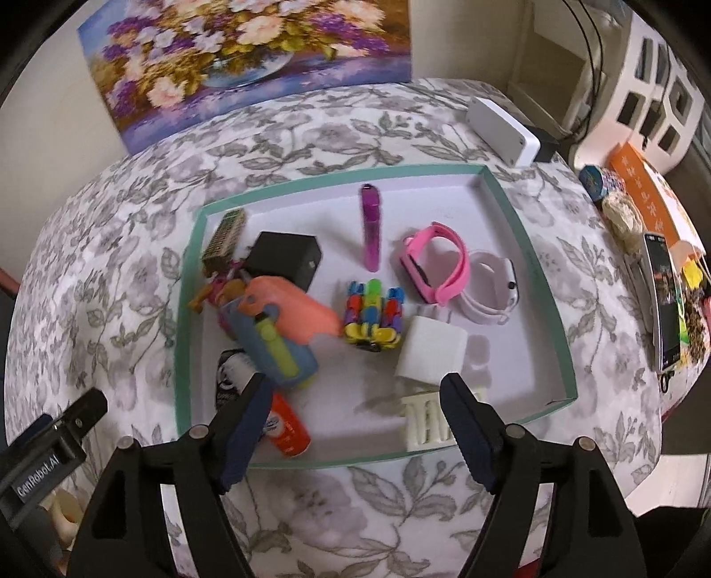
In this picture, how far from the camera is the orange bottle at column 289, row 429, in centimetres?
15.2cm
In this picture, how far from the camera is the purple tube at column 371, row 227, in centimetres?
16.3cm
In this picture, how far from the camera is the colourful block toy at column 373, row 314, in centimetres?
16.2cm
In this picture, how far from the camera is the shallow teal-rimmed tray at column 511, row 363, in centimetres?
18.0cm
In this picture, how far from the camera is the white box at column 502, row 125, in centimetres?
23.7cm
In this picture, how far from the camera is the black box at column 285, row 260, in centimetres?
19.2cm
